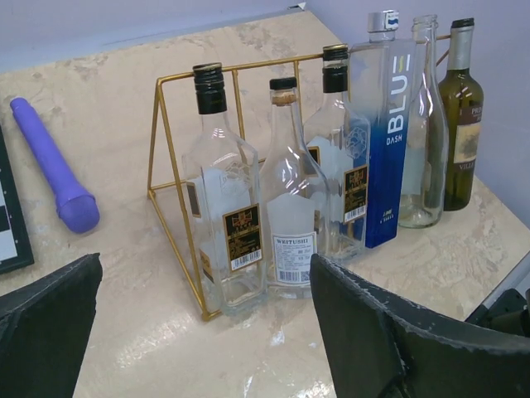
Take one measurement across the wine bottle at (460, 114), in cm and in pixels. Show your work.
Physical span ≈ 5.1 cm
Opposite edges: (447, 115), (481, 113)
Span in the image = √((481 − 447)² + (115 − 113)²) = 34 px
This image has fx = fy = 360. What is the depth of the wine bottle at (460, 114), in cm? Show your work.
Distance = focal length × physical span / span in the image = 360 × 5.1 / 34 = 54.0 cm
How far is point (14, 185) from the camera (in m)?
0.450
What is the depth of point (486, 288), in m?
0.572
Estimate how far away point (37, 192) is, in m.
0.473
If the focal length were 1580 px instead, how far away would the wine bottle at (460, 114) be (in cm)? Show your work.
Distance = focal length × physical span / span in the image = 1580 × 5.1 / 34 = 237.0 cm
